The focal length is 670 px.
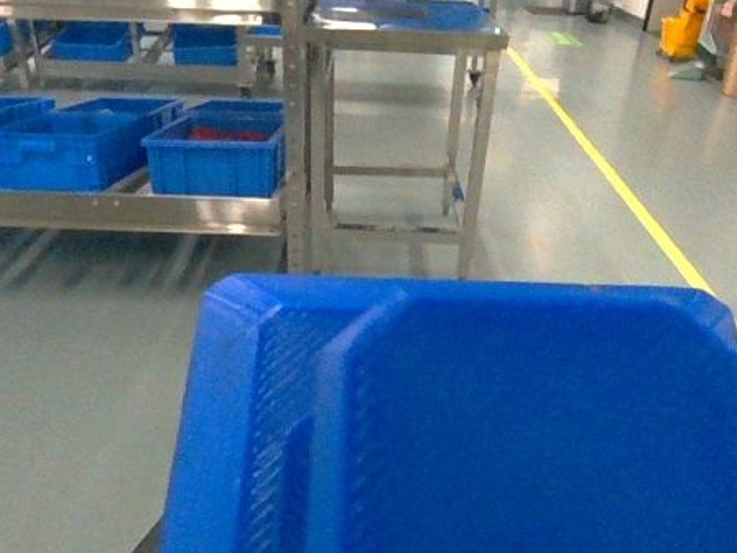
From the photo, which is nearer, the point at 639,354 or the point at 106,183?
the point at 639,354

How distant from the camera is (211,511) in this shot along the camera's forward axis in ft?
0.23

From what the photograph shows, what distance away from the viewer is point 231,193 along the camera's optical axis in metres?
1.84

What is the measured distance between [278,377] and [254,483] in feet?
0.04

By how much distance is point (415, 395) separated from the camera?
2.47 inches

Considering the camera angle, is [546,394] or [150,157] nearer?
[546,394]

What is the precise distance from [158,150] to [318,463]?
184.6 centimetres

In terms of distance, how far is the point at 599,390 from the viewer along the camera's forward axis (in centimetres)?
6.5

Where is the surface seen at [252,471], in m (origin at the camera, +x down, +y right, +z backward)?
(0.020, -0.012, -0.068)

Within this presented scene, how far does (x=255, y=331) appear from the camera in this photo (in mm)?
78

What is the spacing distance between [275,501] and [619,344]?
0.123ft

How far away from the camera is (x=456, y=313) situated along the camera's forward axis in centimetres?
6.5

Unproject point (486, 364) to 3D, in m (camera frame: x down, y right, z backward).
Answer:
(0.009, 0.011, -0.064)

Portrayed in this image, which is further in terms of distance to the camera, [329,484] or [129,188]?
[129,188]

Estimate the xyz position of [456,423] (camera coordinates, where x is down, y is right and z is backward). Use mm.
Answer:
(14, 8, -63)

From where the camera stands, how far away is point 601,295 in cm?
6.9

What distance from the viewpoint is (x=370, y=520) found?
59 millimetres

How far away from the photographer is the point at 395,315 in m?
0.07

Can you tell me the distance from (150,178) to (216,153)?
8.13 inches
